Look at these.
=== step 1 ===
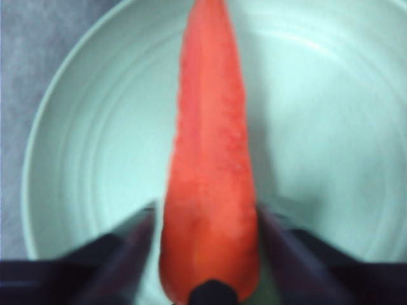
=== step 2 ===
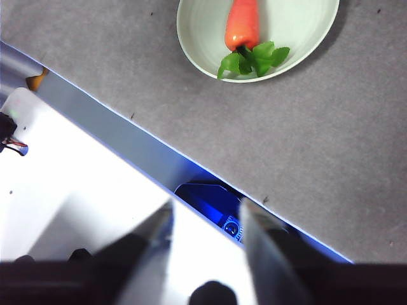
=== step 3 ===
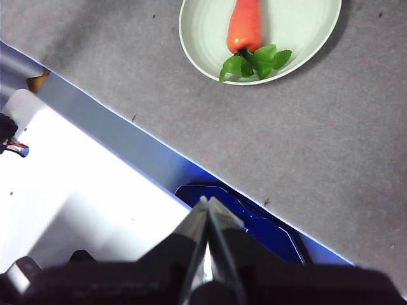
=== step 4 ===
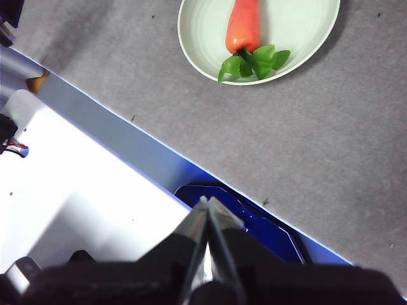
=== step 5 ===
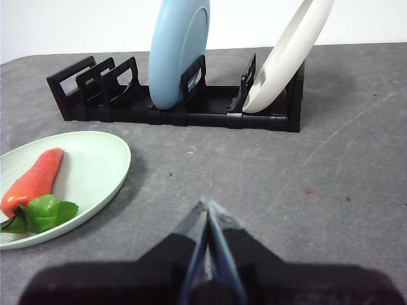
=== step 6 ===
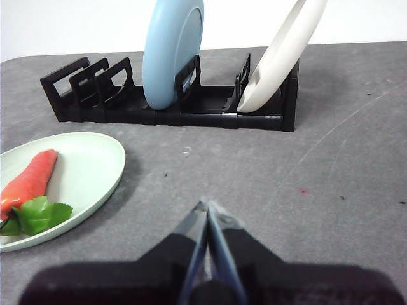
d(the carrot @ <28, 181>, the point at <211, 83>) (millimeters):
373
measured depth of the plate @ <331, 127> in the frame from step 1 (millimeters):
135
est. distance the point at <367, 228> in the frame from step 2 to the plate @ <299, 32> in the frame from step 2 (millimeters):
232
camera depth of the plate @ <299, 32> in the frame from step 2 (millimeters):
345
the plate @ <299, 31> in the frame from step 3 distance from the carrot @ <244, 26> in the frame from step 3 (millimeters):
70
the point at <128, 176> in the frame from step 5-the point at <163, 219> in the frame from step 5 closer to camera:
point at <163, 219> in the frame from step 5
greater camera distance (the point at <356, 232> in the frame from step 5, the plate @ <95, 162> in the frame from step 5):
plate @ <95, 162> in the frame from step 5
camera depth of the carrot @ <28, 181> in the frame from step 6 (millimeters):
310
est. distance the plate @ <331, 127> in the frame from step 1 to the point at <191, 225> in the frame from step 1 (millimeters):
81
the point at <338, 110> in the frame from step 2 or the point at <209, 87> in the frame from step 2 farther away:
point at <209, 87> in the frame from step 2
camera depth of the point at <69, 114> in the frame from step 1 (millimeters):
152
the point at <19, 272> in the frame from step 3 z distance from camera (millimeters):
370
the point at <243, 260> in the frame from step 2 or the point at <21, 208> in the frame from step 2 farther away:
point at <21, 208> in the frame from step 2
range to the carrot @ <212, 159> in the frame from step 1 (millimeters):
108
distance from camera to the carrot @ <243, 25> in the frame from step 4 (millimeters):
336
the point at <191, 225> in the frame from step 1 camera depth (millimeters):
103
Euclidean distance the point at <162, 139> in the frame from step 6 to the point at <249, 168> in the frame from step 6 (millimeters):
147
